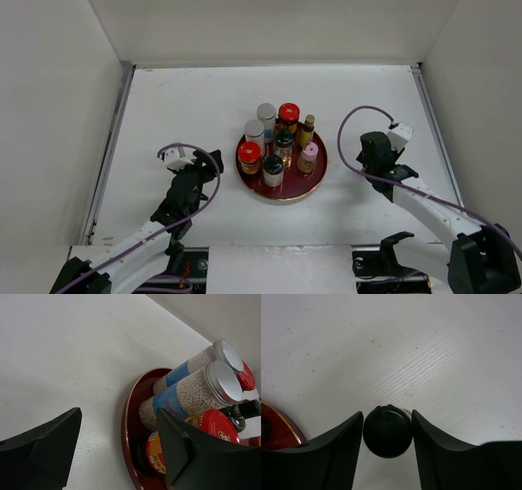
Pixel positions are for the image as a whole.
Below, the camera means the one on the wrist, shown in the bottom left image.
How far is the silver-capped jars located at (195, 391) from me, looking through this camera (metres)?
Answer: About 0.225m from the camera.
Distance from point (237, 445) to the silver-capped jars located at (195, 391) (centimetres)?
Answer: Straight line: 16.2cm.
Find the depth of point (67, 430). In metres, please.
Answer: The camera is 0.115m from point (67, 430).
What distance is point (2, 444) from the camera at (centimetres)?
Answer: That's 7.0cm.
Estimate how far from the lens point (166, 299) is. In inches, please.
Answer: Depth: 22.6in.
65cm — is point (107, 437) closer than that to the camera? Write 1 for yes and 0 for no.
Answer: 1
